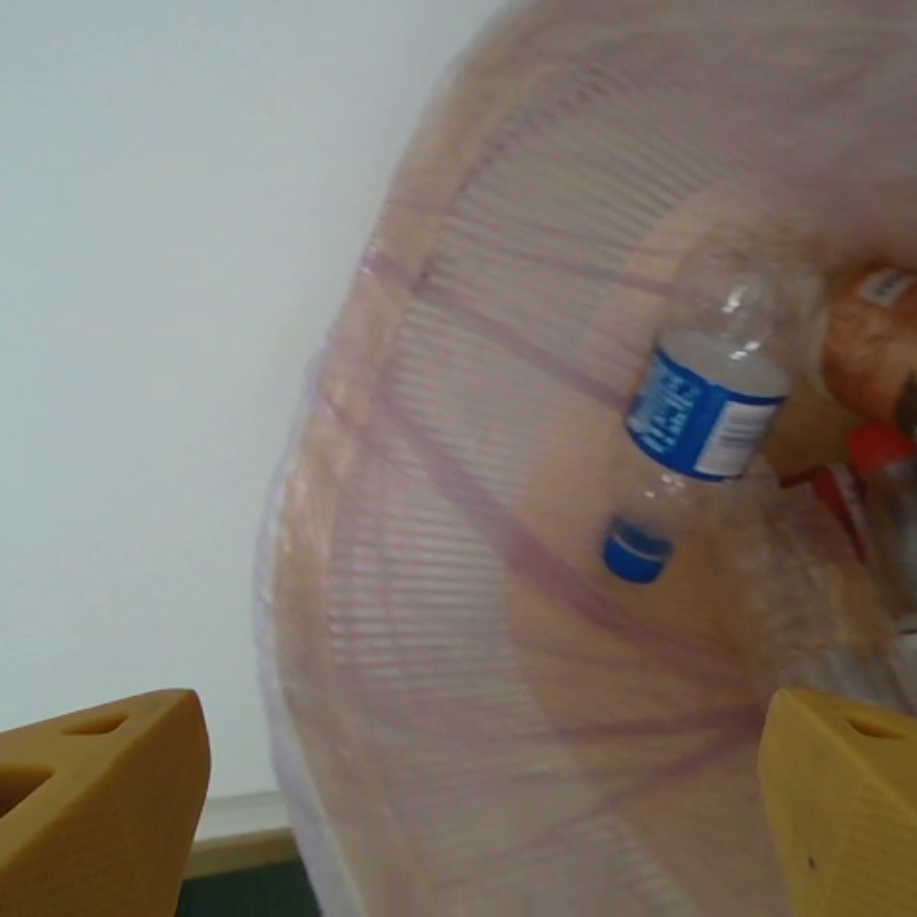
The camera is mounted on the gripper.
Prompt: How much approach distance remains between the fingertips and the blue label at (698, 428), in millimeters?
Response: Approximately 202 millimeters.

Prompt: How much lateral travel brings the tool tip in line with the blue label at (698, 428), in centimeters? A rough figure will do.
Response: 8 centimeters right, approximately.

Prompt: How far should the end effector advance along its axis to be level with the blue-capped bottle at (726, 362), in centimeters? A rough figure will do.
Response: The blue-capped bottle at (726, 362): 21 centimeters.

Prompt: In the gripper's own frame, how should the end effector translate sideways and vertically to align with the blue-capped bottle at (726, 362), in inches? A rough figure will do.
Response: Move 4 inches right and 1 inch down.

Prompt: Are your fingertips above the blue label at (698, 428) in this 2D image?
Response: No.

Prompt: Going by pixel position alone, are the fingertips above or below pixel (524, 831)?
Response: The fingertips appear above pixel (524, 831) in the shot.

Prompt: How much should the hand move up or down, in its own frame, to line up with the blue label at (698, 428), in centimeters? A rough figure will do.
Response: Shift 5 centimeters down.

